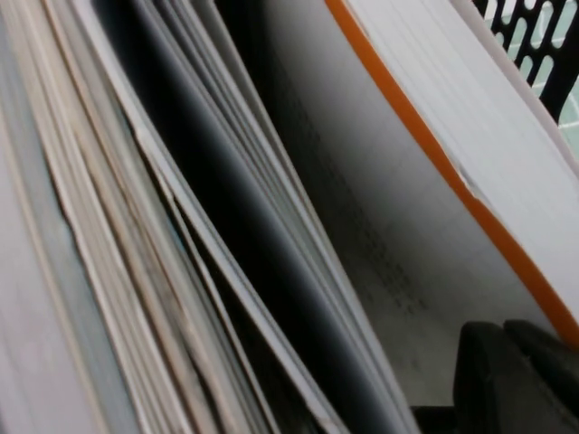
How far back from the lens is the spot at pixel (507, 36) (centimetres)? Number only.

31.7

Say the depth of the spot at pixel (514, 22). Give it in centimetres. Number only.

30.8

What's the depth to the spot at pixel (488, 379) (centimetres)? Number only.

9.2

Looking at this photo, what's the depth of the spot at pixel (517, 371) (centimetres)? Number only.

9.1

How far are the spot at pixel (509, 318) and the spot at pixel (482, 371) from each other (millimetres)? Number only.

26

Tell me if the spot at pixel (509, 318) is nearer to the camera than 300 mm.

yes

